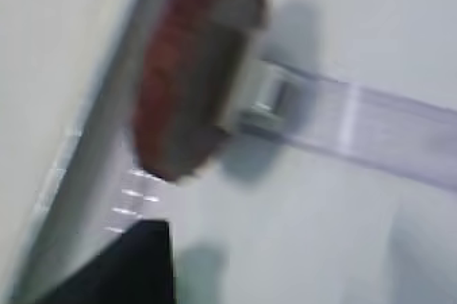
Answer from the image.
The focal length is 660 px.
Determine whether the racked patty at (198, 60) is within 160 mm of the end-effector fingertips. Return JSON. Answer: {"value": true}
